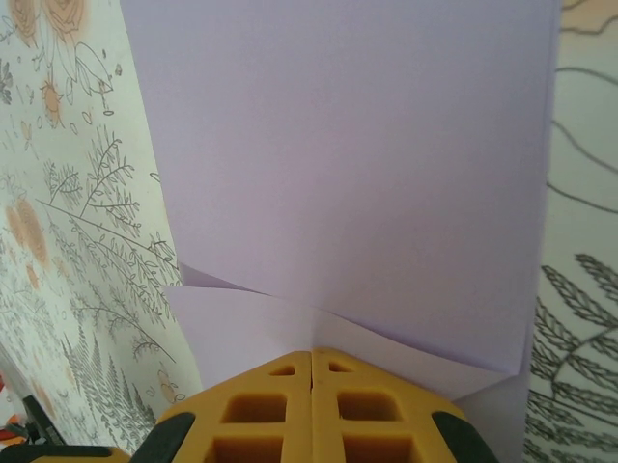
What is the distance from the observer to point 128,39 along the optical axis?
109mm

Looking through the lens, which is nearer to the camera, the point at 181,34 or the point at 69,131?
the point at 181,34

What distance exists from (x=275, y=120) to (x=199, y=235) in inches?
1.92

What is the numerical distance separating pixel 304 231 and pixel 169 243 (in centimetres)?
6.3

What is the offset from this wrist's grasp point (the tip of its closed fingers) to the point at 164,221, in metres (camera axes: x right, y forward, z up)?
(-0.048, 0.032, 0.037)

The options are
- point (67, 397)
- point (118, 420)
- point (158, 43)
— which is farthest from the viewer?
point (67, 397)

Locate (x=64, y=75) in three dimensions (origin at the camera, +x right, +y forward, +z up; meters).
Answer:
(-0.094, 0.144, 0.059)

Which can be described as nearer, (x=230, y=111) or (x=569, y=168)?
(x=569, y=168)

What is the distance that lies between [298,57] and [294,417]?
0.07 metres

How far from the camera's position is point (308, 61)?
7.2cm

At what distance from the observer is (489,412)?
68mm

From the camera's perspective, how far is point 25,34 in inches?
6.17

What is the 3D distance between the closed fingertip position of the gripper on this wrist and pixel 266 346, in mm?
18

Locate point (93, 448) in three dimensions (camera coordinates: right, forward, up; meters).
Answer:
(-0.091, 0.158, -0.091)

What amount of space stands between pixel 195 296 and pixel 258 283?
3.4cm

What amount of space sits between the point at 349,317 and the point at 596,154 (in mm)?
54

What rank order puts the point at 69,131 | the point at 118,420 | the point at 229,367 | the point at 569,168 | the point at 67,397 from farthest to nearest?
the point at 67,397 > the point at 118,420 > the point at 69,131 > the point at 229,367 > the point at 569,168

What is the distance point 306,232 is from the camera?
0.09 meters

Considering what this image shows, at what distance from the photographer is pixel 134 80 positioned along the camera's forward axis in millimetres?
113

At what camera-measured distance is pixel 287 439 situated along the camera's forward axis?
0.06 metres

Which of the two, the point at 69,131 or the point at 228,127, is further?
the point at 69,131

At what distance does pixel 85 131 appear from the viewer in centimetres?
14.6

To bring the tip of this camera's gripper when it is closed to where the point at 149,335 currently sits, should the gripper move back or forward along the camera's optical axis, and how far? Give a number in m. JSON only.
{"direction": "forward", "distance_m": 0.069}

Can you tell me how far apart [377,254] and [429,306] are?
1.4 centimetres

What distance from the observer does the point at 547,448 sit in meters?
0.06

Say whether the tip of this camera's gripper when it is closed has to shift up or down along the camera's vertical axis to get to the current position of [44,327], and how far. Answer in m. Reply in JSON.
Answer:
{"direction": "down", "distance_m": 0.043}

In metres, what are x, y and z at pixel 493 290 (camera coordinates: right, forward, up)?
(0.030, 0.061, -0.010)
